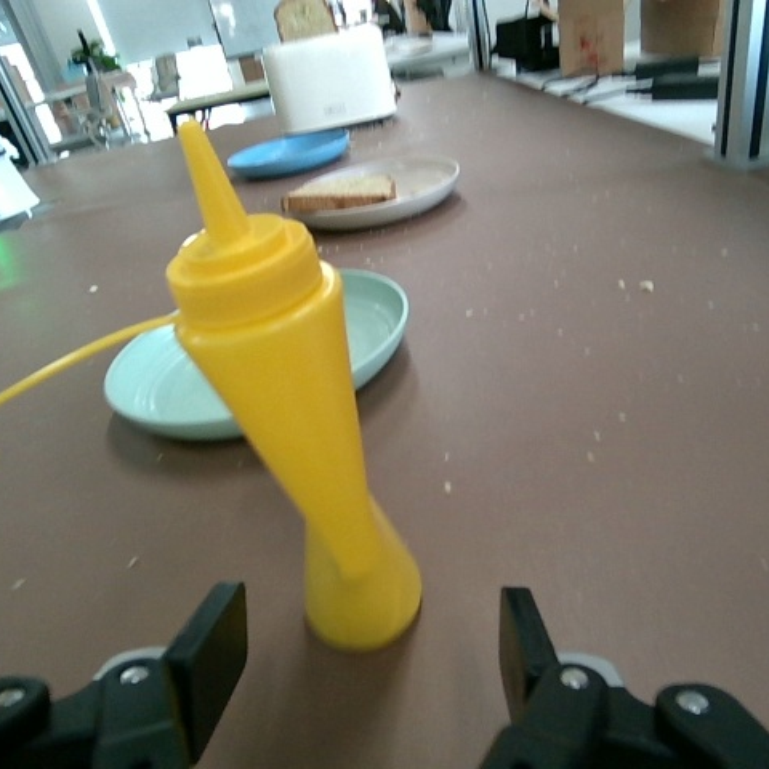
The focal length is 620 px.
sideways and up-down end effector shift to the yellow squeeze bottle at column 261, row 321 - 3 cm left, 8 cm up.
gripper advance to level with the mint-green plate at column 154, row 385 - 25 cm.
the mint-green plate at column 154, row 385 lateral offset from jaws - 16 cm left.
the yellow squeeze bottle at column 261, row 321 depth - 14 cm.
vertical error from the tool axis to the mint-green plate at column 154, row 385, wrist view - 3 cm up.
